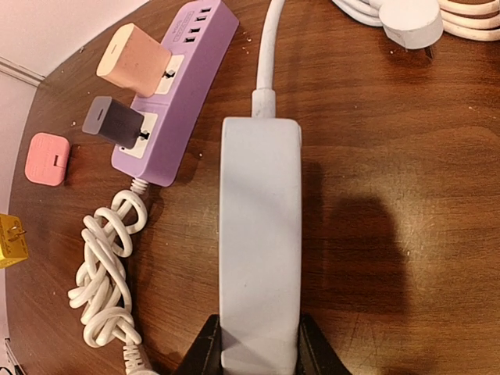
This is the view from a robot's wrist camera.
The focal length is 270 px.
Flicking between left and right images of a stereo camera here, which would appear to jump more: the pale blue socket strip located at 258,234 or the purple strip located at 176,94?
the pale blue socket strip
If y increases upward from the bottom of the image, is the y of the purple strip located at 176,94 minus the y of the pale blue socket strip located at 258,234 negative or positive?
positive
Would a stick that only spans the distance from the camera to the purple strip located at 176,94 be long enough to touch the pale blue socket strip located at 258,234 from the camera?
yes
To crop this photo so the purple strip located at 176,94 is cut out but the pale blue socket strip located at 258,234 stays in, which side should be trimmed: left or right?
left
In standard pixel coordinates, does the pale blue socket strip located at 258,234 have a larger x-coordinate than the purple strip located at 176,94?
yes
